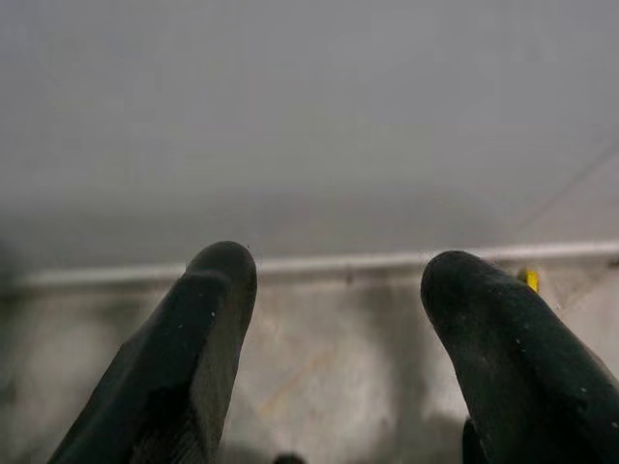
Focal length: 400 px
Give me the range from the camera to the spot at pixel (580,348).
About 6.2 cm
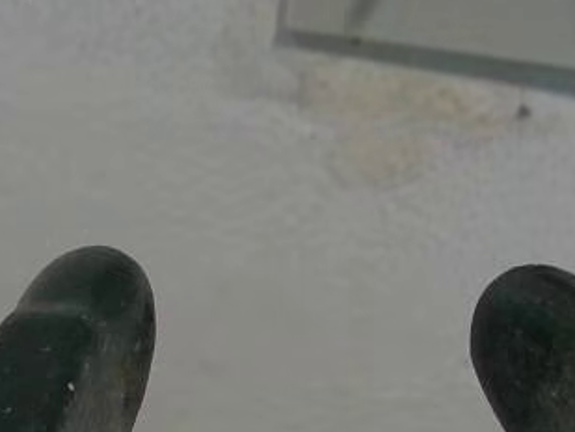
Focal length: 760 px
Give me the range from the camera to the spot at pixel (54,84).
About 28.6 cm
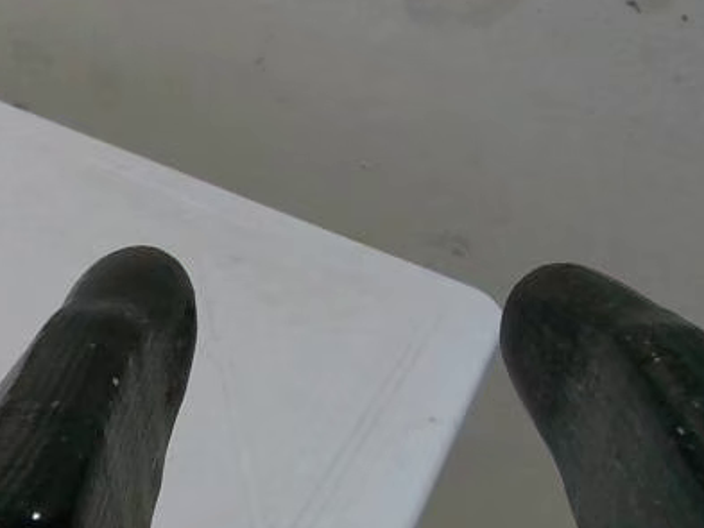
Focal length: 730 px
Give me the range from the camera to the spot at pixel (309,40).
About 50.6 cm
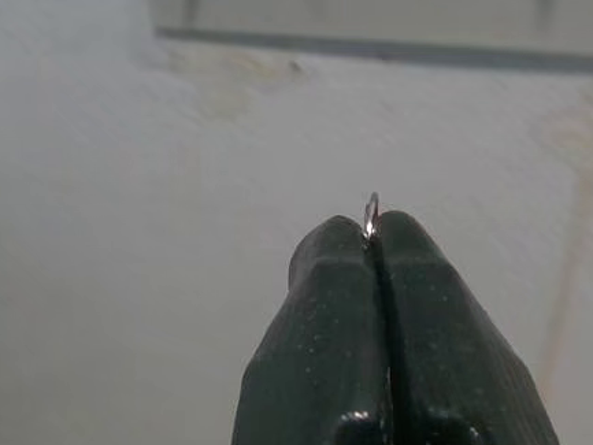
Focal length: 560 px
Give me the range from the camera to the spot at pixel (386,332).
About 7.0 cm
